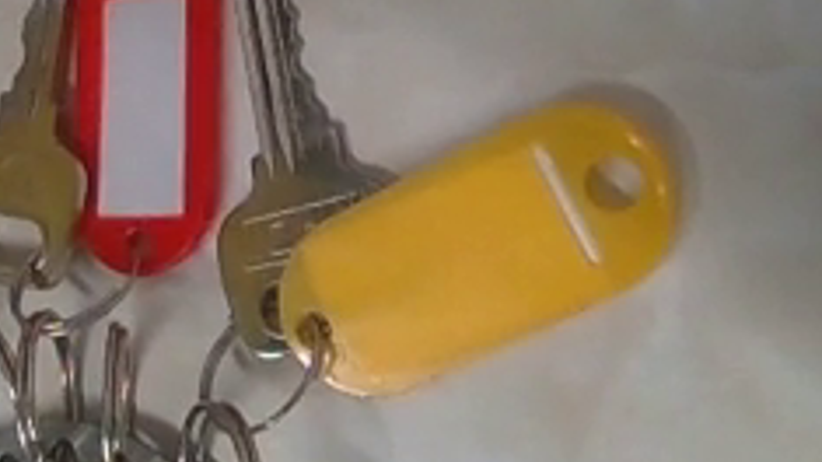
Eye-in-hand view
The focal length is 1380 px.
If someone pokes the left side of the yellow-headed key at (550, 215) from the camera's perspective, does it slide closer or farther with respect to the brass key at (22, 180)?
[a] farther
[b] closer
[a]
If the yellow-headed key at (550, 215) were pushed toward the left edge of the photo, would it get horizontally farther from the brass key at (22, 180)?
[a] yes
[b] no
[b]
